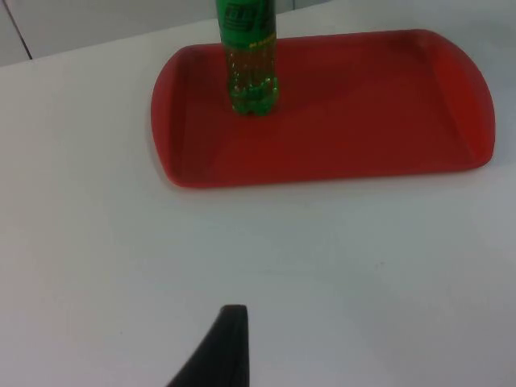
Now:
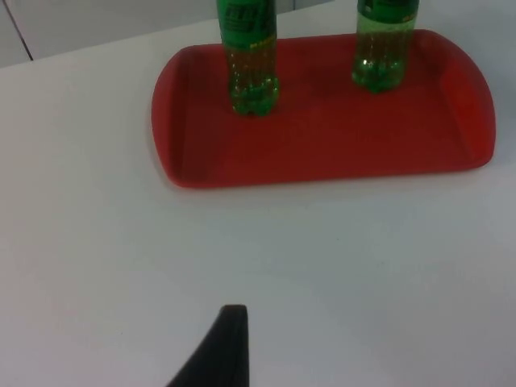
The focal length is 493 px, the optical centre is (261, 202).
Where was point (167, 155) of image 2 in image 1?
[166, 155]
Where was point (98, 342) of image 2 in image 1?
[98, 342]
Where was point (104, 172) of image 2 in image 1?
[103, 172]
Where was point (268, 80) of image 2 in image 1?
[268, 79]
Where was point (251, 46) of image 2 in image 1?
[250, 45]
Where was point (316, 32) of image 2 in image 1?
[315, 32]
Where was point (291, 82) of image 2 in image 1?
[291, 82]
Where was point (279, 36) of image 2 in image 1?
[278, 36]
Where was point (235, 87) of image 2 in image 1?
[235, 87]
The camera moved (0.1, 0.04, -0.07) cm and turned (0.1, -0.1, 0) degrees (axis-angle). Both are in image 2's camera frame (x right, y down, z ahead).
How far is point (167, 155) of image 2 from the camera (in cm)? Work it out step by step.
Match in image 1: (166, 155)
Lens distortion: small
Corrected for the turn = (166, 155) rotated by (-0.1, 0.1, 0) degrees = (167, 156)
Disparity in y = 156 − 155 = 1 px, too small to triangulate
Depth ≈ 52.4 cm
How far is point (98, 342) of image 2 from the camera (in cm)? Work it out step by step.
Match in image 1: (98, 342)
Lens distortion: small
Corrected for the turn = (98, 342) rotated by (-0.1, 0.1, 0) degrees = (99, 343)
Disparity in x = 99 − 98 = 1 px, too small to triangulate
Depth ≈ 41.9 cm
